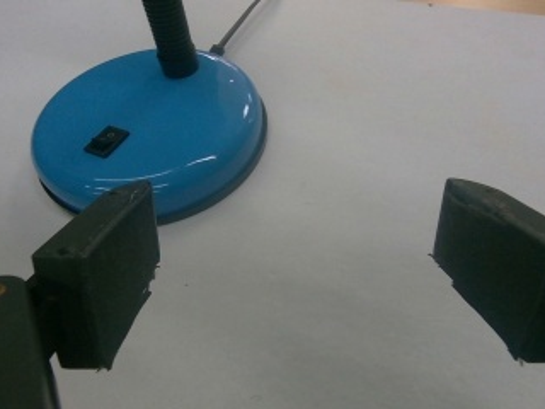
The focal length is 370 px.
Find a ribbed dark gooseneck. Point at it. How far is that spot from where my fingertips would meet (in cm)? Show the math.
Where the fingertips would meet: pixel (299, 225), depth ≈ 11.2 cm
Ribbed dark gooseneck: pixel (179, 65), depth ≈ 22.8 cm
Forward = object depth − fingertip depth = 22.8 − 11.2 = 11.6 cm
Right of the fingertips ≈ -6.5 cm
Down from the fingertips ≈ -9.2 cm
Total distance = √(forward² + right² + down²) = √(11.6² + (-6.5)² + (-9.2)²) = 16.2 cm
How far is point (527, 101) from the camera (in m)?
0.243
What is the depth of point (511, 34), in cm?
29.1
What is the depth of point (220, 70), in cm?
23.6
